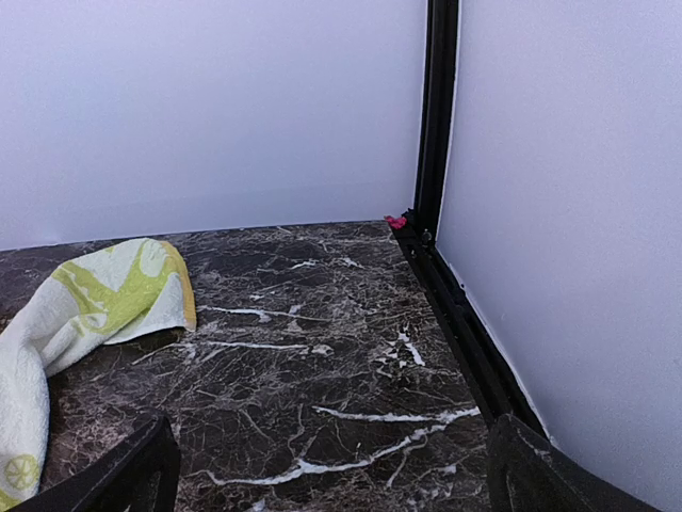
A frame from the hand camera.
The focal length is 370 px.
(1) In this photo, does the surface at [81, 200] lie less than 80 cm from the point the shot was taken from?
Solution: yep
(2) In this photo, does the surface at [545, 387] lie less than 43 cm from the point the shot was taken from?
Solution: yep
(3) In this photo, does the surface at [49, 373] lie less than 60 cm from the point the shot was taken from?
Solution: yep
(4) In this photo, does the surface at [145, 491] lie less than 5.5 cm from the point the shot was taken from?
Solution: nope
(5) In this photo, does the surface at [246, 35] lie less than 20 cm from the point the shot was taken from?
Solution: nope
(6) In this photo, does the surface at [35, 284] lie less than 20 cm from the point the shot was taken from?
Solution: nope
